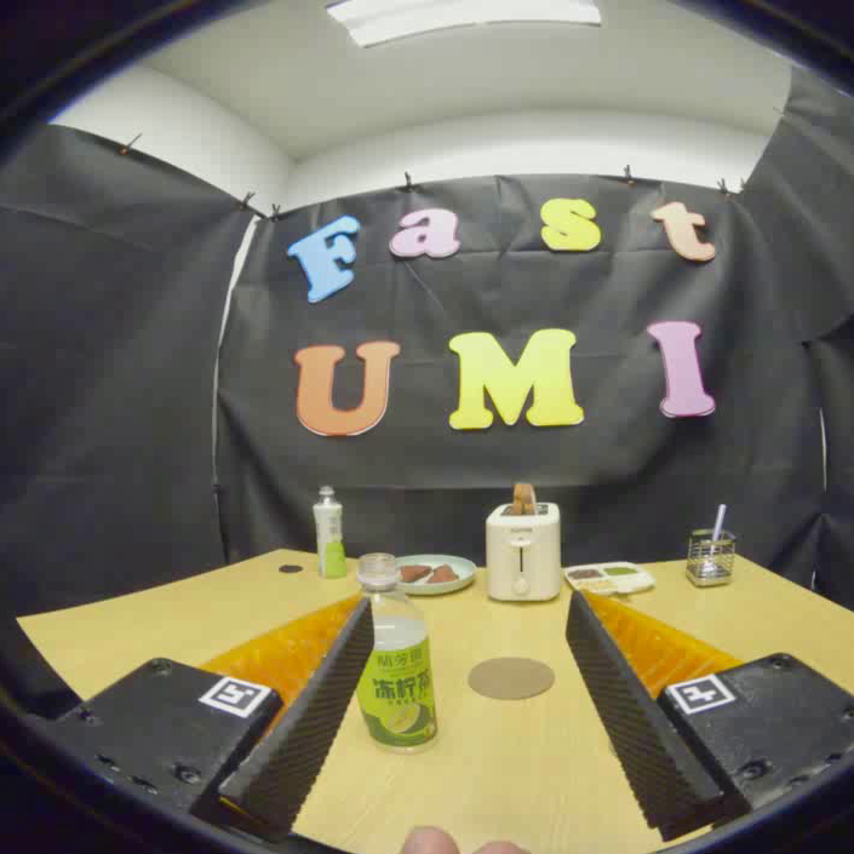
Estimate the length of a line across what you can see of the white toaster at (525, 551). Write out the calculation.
Physical span ≈ 11.9 cm
Edges: (487, 553), (560, 551)
Span in pixels = √((560 - 487)² + (553 - 551)²) = 73 px
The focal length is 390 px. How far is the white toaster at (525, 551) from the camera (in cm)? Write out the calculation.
Distance from the camera = focal length · physical span / span in pixels = 390 · 11.9 / 73 = 63.6 cm
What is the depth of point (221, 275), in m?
0.942
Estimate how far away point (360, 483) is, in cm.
95.6
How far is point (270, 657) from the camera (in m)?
0.086
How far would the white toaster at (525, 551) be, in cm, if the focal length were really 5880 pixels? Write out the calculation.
Distance from the camera = focal length · physical span / span in pixels = 5880 · 11.9 / 73 = 958.5 cm
